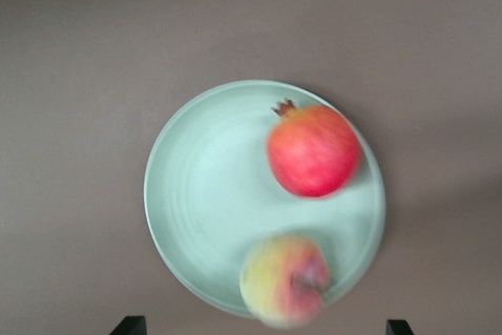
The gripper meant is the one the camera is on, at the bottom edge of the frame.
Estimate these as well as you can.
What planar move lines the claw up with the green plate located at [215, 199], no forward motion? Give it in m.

0.069 m left, 0.011 m up.

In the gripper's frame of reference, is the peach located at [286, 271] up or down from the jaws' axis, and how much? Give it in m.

0.048 m down.

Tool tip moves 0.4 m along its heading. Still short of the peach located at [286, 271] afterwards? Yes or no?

No.

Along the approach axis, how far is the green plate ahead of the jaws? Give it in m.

Roughly 0.252 m.

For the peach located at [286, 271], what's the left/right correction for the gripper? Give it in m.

0.003 m right.

